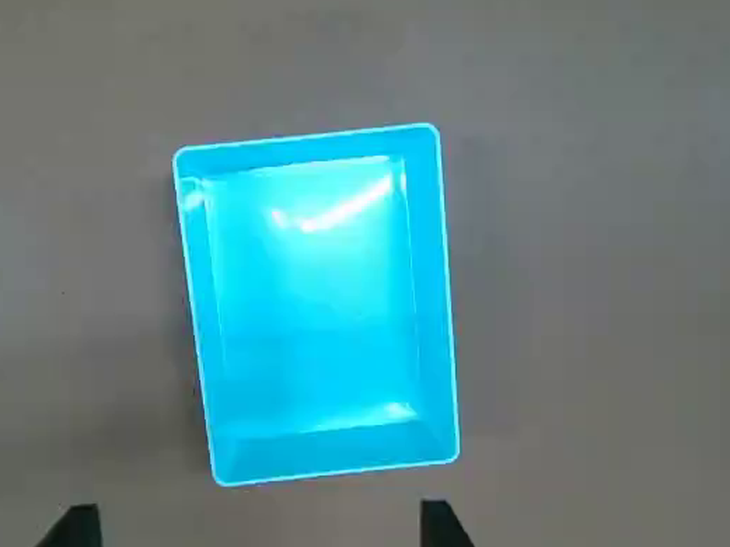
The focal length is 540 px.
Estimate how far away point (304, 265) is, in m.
0.597
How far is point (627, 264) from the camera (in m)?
0.604
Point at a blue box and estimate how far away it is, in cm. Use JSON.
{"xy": [314, 298], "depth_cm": 60.2}
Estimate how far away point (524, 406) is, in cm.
62.3
